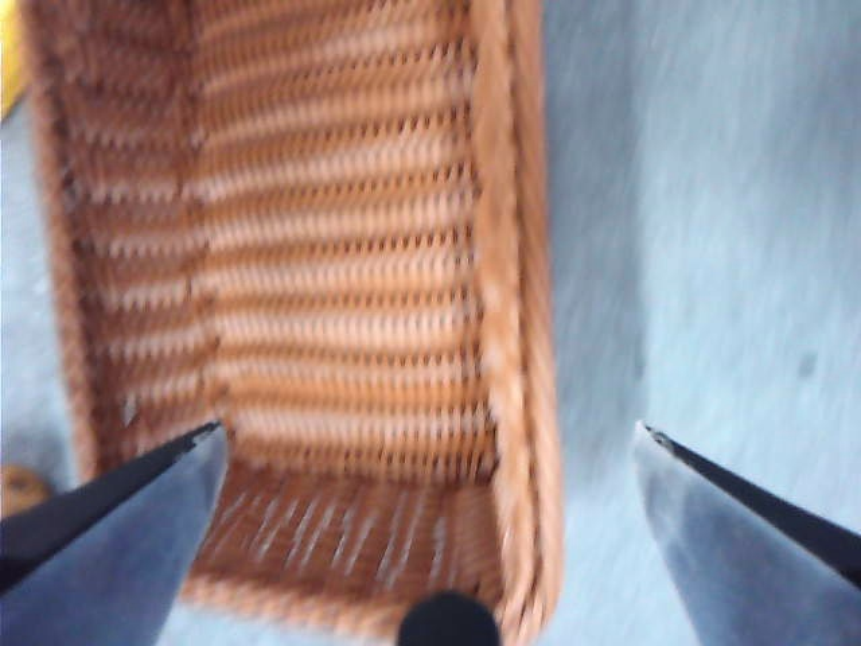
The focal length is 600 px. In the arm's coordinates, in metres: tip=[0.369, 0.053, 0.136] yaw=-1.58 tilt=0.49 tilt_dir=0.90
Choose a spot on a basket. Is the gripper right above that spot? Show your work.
Basket: pixel (338, 298)
Spot straight below the gripper: (520, 409)
Error right in the image ~ -0.094 m
Error up in the image ~ 0.028 m
Image right, in the arm's axes = (cos(yaw), sin(yaw)) = (cos(-1.58), sin(-1.58)) = (-0.009, -1.000)
Image up, in the arm's axes = (-sin(yaw), cos(yaw)) = (1.000, -0.009)
Move = error right * image right + error up * image up = -0.094 * (-0.009, -1.000) + 0.028 * (1.000, -0.009) = (0.029, 0.094) m
New position = tip + move = (0.369, 0.053) + (0.029, 0.094) = (0.398, 0.147) m
Length of the move = sqrt(0.029**2 + 0.094**2) = 0.098 m
Lined up (within 0.02 m)? 0.098 >= 0.02, so no
